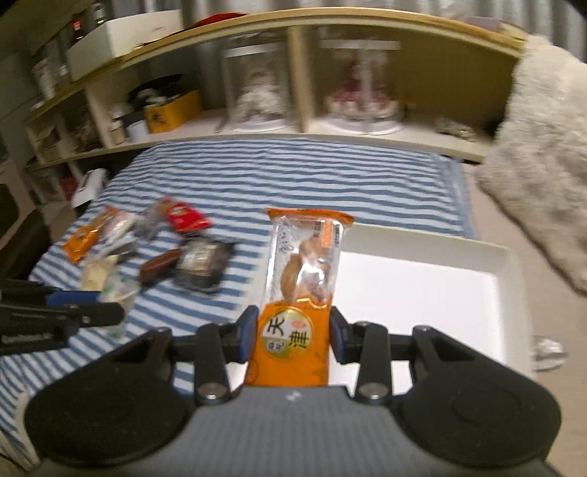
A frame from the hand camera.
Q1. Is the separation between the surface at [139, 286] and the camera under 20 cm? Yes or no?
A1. No

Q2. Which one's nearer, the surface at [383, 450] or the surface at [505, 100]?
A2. The surface at [383, 450]

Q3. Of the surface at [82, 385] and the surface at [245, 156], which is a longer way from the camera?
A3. The surface at [245, 156]

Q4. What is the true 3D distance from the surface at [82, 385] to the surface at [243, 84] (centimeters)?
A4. 68.7 cm

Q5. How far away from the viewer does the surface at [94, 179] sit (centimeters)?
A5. 67.9 cm

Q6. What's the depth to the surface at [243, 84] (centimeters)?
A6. 57.2 cm

